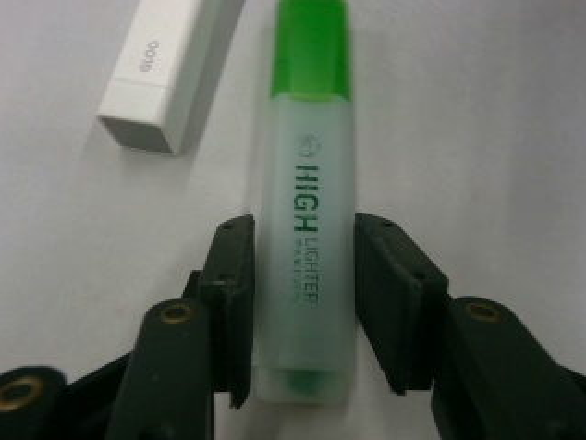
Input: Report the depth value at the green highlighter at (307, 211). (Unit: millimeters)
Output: 90 millimeters
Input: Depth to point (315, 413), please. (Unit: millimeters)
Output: 101 millimeters
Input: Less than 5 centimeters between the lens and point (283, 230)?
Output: no
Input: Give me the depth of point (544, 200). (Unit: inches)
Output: 4.9 inches
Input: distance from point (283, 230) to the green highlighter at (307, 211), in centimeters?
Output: 0.7 centimeters
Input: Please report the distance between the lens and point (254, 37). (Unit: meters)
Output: 0.140 meters
